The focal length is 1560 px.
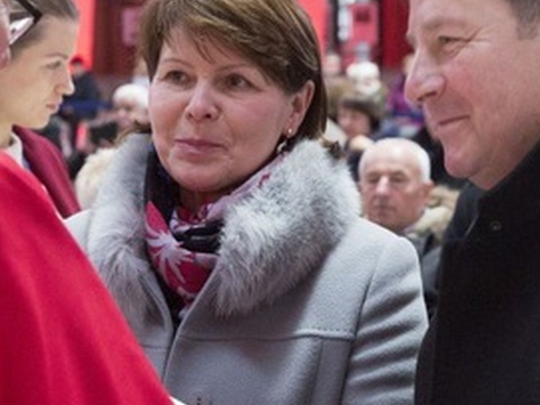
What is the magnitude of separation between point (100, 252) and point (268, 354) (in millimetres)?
293

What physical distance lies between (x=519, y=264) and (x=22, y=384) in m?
0.55

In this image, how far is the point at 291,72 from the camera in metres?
2.36

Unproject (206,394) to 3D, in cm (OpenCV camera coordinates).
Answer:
(-9, 27, 217)

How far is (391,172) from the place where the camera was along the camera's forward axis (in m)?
4.89

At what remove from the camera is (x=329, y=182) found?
7.39 ft

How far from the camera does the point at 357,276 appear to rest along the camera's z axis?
2.20 meters

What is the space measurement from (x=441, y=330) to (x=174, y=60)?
790 millimetres

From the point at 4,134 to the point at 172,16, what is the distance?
101cm

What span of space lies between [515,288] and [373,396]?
539mm

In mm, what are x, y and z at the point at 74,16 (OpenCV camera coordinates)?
(-409, -388, 3249)

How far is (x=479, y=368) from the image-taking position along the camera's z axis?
1682 millimetres

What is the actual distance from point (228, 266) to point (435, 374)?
48 centimetres

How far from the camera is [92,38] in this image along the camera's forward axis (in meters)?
17.7

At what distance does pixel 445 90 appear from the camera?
168 centimetres

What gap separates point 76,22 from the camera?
3294mm

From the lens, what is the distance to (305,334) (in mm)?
2156

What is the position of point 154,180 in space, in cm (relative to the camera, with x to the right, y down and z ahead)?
(-18, -3, 243)
